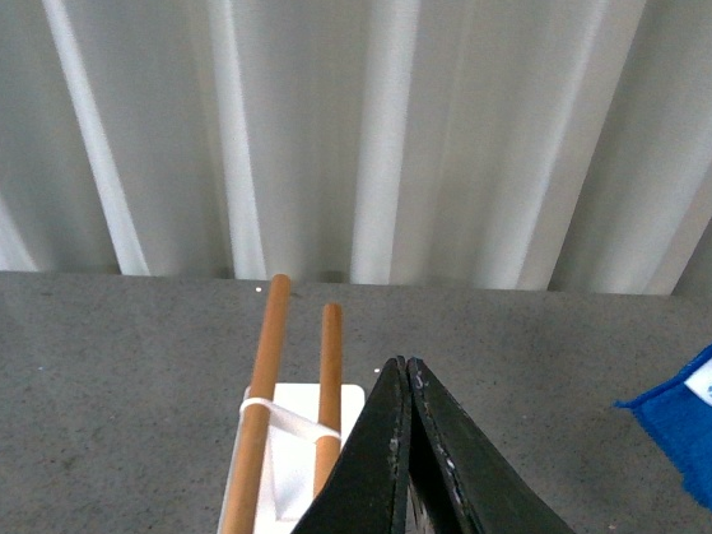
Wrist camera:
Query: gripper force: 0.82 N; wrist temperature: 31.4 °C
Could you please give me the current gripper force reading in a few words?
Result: 0.82 N
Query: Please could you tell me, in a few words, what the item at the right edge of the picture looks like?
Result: A blue and white cloth
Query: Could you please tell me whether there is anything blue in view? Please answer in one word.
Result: Yes
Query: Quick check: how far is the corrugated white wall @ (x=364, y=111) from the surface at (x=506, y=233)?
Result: About 219 mm
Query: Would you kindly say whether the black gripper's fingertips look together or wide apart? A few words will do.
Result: Together at the tips
